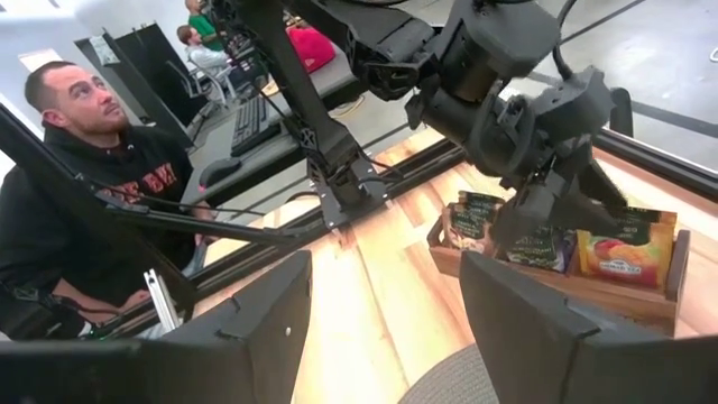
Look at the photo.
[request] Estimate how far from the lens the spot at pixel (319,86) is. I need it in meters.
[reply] approx. 0.893 m
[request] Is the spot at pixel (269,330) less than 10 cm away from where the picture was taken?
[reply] yep
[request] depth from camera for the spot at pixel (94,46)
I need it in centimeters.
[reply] approx. 422.3 cm
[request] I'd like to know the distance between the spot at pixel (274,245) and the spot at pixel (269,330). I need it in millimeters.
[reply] approx. 613 mm
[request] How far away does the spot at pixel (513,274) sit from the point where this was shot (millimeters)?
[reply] approx. 87 mm
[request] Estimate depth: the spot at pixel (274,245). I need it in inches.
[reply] approx. 26.1 in
